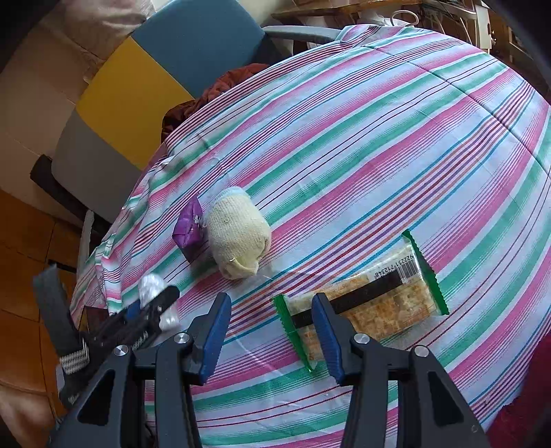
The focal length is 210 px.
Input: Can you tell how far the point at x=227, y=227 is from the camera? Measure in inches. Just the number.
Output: 6.5
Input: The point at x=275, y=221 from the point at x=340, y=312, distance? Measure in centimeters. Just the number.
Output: 10.5
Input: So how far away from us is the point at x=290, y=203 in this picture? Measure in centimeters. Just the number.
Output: 19.5
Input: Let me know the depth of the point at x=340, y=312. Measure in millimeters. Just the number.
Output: 119
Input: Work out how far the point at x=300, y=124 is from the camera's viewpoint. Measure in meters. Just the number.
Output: 0.221
